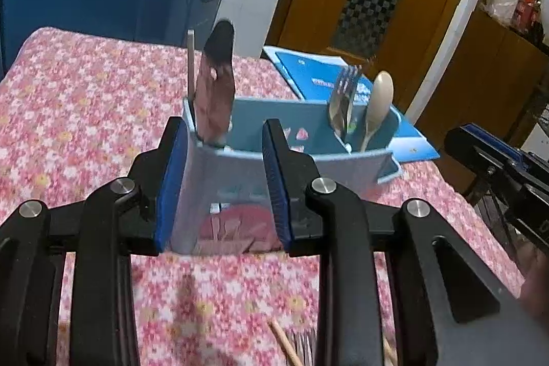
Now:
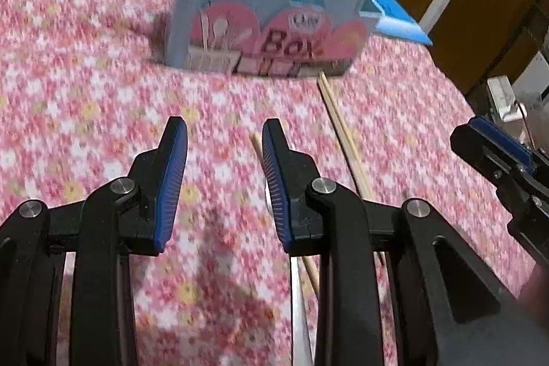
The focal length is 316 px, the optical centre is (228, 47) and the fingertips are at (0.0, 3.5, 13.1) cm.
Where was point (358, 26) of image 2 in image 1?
[375, 192]
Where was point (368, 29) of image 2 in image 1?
[384, 188]
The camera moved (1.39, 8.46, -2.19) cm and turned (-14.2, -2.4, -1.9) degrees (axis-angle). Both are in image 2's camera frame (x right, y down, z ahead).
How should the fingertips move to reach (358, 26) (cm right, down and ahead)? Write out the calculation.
In image 1: (375, 192)
Lens distortion: too large to triangulate
Depth by eye ≈ 26.2 cm
Right of the camera ≈ 11.4 cm
Down from the camera ≈ -1.9 cm
From the fingertips = (right, down, depth) − fingertips = (11.4, -1.9, 26.2) − (0.0, 3.5, 13.1) = (11.4, -5.4, 13.1) cm
Would the fingertips close on that exact spot? no
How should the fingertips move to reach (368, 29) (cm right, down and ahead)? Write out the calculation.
In image 1: (384, 188)
Lens distortion: too large to triangulate
Depth by eye ≈ 27.3 cm
Right of the camera ≈ 13.0 cm
Down from the camera ≈ -1.7 cm
From the fingertips = (right, down, depth) − fingertips = (13.0, -1.7, 27.3) − (0.0, 3.5, 13.1) = (13.0, -5.2, 14.2) cm
Would the fingertips close on that exact spot? no
